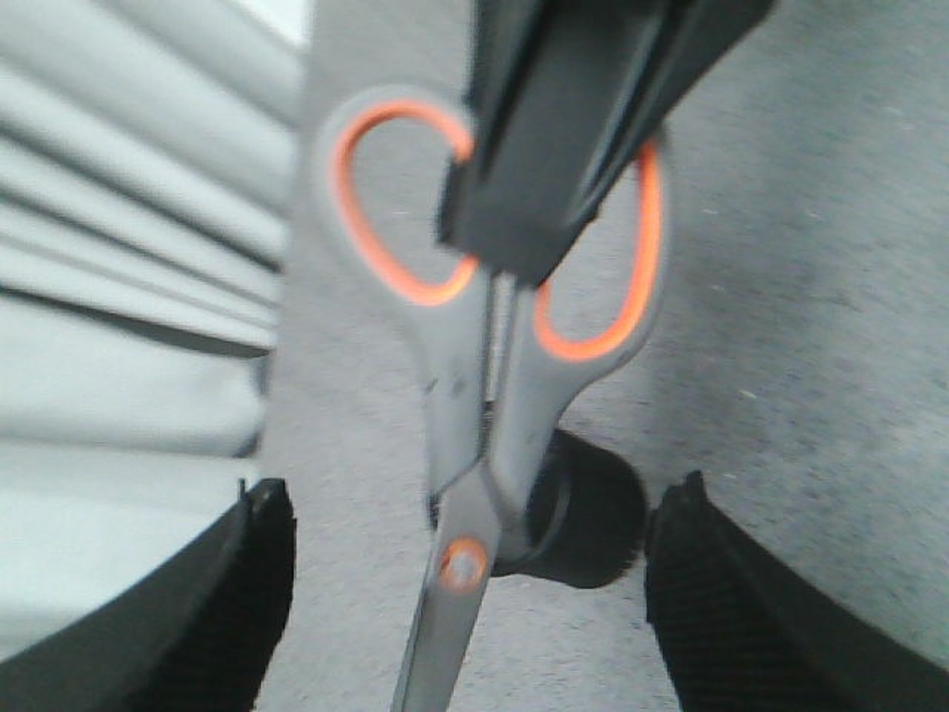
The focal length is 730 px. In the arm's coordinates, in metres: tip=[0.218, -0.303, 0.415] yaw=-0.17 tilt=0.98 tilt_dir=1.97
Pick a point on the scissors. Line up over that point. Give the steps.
Scissors: at (485, 459)
Where the gripper would land: (874, 621)
Error right in the picture ~ -0.020 m
Error up in the picture ~ 0.021 m
Picture right, in the arm's axes = (cos(yaw), sin(yaw)) = (cos(-0.17), sin(-0.17)) = (0.986, -0.169)
Picture up, in the arm's axes = (-sin(yaw), cos(yaw)) = (0.169, 0.986)
Move = error right * picture right + error up * picture up = -0.020 * (0.986, -0.169) + 0.021 * (0.169, 0.986) = (-0.016, 0.024) m
New position = tip + move = (0.218, -0.303) + (-0.016, 0.024) = (0.202, -0.279) m
Length of the move = sqrt((-0.016)**2 + 0.024**2) = 0.029 m
Lined up before the move (within 0.02 m)? 0.029 >= 0.02, so no
